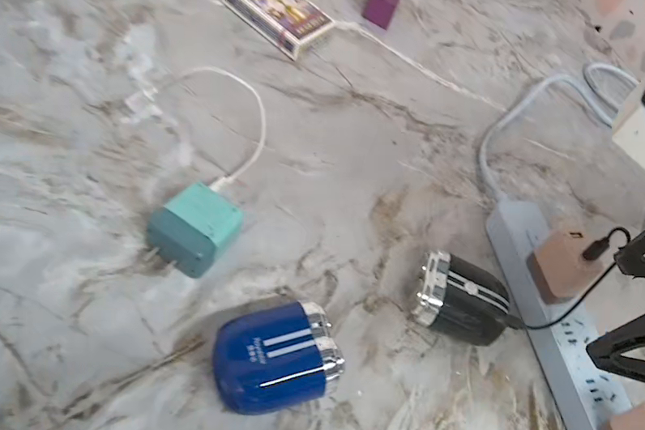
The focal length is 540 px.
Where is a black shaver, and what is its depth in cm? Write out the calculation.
Position in the image: (459, 298)
Opposite edges: (455, 339), (482, 268)
Apparent size = √((482 − 455)² + (339 − 268)²) = 76 px
True size ≈ 5.1 cm
Depth = focal length × true size ÷ apparent size = 540 × 5.1 ÷ 76 = 36.2 cm
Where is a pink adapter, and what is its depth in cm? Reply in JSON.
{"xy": [557, 267], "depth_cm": 39.5}
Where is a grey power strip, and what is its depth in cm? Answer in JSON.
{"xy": [557, 378], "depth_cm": 39.5}
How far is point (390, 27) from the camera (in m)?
0.58
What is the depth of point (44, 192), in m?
0.33
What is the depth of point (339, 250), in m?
0.40
